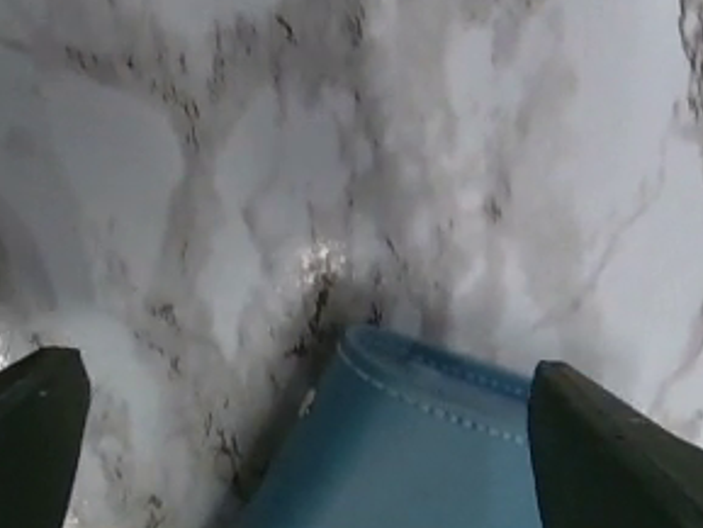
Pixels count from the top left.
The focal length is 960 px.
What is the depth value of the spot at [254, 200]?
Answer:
16.1 centimetres.
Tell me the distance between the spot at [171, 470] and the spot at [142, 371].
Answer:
2.3 centimetres.
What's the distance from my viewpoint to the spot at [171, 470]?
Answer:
18.0 centimetres.
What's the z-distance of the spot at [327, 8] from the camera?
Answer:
15.1 centimetres.
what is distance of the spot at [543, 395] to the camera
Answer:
14.2 centimetres.
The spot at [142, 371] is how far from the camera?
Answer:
16.9 centimetres.
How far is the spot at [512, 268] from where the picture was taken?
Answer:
18.2 centimetres.
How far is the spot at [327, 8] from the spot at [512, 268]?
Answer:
6.2 centimetres.
